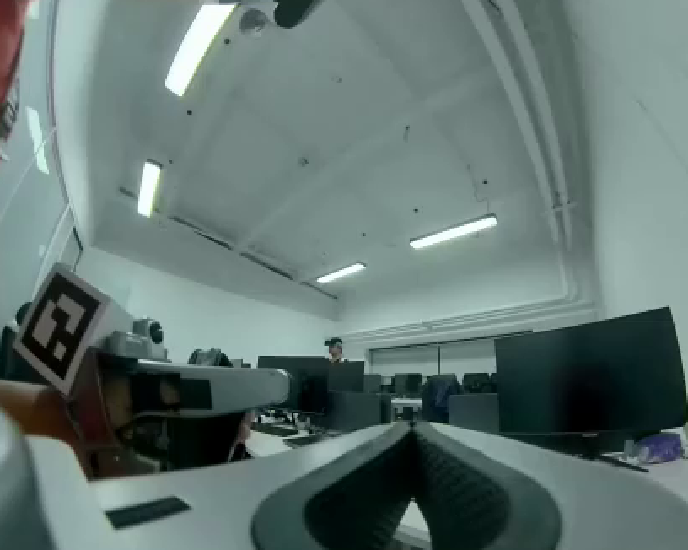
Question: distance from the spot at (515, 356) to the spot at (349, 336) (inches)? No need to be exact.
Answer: 199in

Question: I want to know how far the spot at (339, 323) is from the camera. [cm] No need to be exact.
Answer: 618cm

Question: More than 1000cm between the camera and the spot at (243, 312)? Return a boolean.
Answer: false

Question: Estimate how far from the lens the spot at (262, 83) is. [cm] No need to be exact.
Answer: 227cm

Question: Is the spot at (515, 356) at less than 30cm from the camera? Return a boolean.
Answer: false

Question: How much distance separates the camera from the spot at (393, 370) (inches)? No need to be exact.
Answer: 198in

